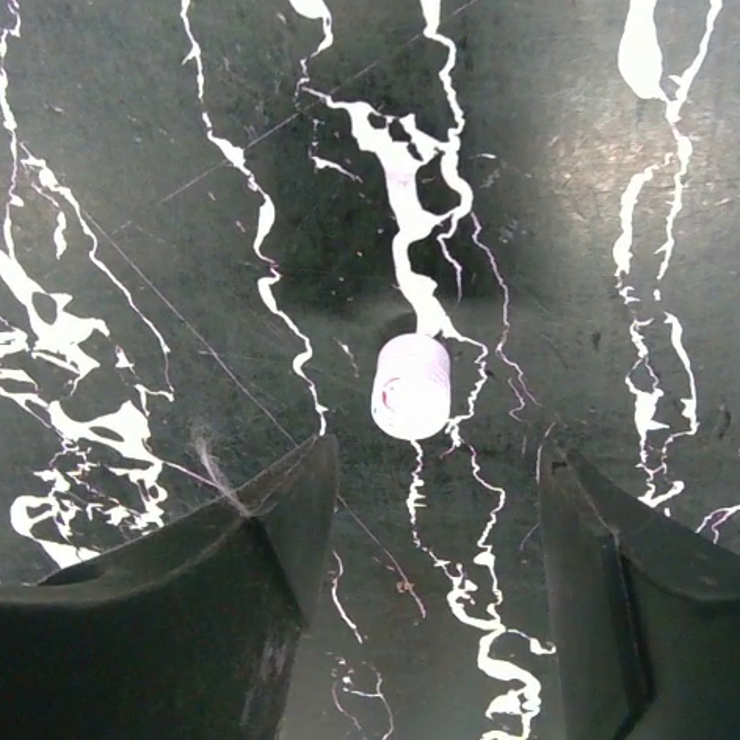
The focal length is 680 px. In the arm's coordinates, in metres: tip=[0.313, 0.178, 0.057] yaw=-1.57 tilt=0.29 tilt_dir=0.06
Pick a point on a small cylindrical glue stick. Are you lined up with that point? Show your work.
Small cylindrical glue stick: at (411, 388)
Where the gripper would land: (438, 385)
Gap right in the image ≈ -0.006 m
Gap up in the image ≈ 0.000 m
Image right, in the arm's axes = (cos(yaw), sin(yaw)) = (cos(-1.57), sin(-1.57)) = (0.001, -1.000)
Image up, in the arm's axes = (-sin(yaw), cos(yaw)) = (1.000, 0.001)
Move = gap right × image right + gap up × image up = -0.006 × (0.001, -1.000) + 0.000 × (1.000, 0.001) = (0.000, 0.006) m
Target = tip + move = (0.313, 0.178) + (0.000, 0.006) = (0.313, 0.184) m
Length of the move = √(0.000² + 0.006²) = 0.006 m
Lined up (within 0.02 m)? 0.006 < 0.02, so yes
